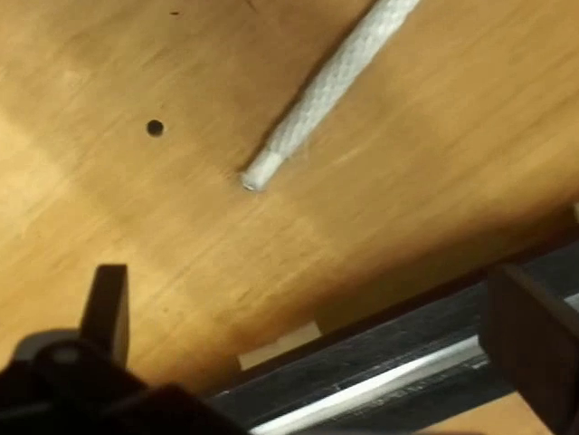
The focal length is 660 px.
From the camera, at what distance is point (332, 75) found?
0.346 m

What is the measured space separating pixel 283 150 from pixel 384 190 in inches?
2.54

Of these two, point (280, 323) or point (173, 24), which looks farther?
point (280, 323)

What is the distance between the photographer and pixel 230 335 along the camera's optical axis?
1.313 feet

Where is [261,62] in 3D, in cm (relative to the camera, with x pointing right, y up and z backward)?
(-1.5, 8.1, -35.0)

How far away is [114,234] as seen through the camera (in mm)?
370

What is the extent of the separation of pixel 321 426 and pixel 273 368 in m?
0.043

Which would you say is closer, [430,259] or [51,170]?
[51,170]

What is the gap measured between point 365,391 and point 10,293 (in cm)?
20.9

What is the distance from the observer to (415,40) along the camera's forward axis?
358 mm

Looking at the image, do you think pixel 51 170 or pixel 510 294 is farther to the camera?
pixel 51 170

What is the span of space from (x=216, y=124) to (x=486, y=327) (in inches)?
8.70

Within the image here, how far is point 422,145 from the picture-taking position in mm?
377

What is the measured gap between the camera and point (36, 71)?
1.100 ft

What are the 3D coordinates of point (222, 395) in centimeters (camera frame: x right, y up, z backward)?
(-3.6, -9.4, -34.8)

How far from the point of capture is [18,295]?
0.374 meters

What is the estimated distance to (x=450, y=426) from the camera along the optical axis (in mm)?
437

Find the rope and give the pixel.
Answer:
(374, 30)
